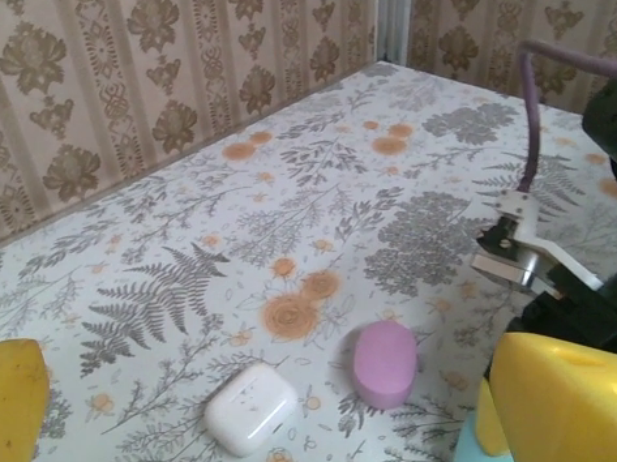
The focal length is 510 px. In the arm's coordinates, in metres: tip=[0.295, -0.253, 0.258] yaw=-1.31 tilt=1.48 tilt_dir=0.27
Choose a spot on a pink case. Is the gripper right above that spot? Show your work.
Pink case: pixel (385, 363)
Spot straight below the gripper: below the picture
Offset right in the picture ≈ 0.064 m
Offset up in the picture ≈ 0.162 m
Picture right, in the arm's axes = (cos(yaw), sin(yaw)) = (cos(-1.31), sin(-1.31)) = (0.258, -0.966)
Picture up, in the arm's axes = (-sin(yaw), cos(yaw)) = (0.966, 0.258)
Move = offset right × picture right + offset up × picture up = 0.064 × (0.258, -0.966) + 0.162 × (0.966, 0.258) = (0.173, -0.020) m
Goal = tip + move = (0.295, -0.253) + (0.173, -0.020) = (0.468, -0.273) m
Length of the move = √(0.173² + (-0.020)²) = 0.174 m
Lined up (within 0.02 m)? 0.174 ≥ 0.02, so no
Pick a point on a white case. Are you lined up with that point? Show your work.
White case: pixel (249, 409)
Spot straight below the gripper: below the picture
Offset right in the picture ≈ -0.027 m
Offset up in the picture ≈ 0.138 m
Picture right, in the arm's axes = (cos(yaw), sin(yaw)) = (cos(-1.31), sin(-1.31)) = (0.258, -0.966)
Picture up, in the arm's axes = (-sin(yaw), cos(yaw)) = (0.966, 0.258)
Move = offset right × picture right + offset up × picture up = -0.027 × (0.258, -0.966) + 0.138 × (0.966, 0.258) = (0.126, 0.062) m
Goal = tip + move = (0.295, -0.253) + (0.126, 0.062) = (0.421, -0.191) m
Length of the move = √(0.126² + 0.062²) = 0.140 m
Lined up (within 0.02 m)? 0.140 ≥ 0.02, so no
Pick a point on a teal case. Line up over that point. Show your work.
Teal case: pixel (472, 458)
Spot straight below the gripper: below the picture
Offset right in the picture ≈ 0.097 m
Offset up in the picture ≈ 0.094 m
Picture right, in the arm's axes = (cos(yaw), sin(yaw)) = (cos(-1.31), sin(-1.31)) = (0.258, -0.966)
Picture up, in the arm's axes = (-sin(yaw), cos(yaw)) = (0.966, 0.258)
Move = offset right × picture right + offset up × picture up = 0.097 × (0.258, -0.966) + 0.094 × (0.966, 0.258) = (0.116, -0.069) m
Goal = tip + move = (0.295, -0.253) + (0.116, -0.069) = (0.411, -0.322) m
Length of the move = √(0.116² + (-0.069)²) = 0.135 m
Lined up already (within 0.02 m)? 0.135 ≥ 0.02, so no
